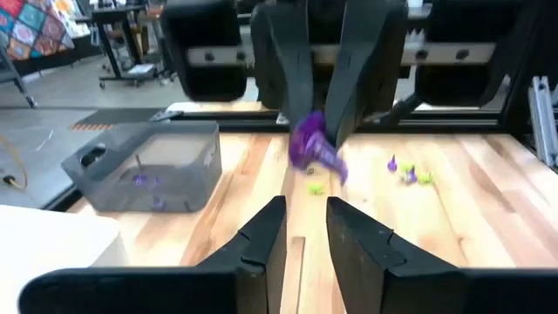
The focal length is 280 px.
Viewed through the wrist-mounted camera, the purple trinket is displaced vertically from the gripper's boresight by 0.026 m up.
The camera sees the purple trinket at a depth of 0.095 m.
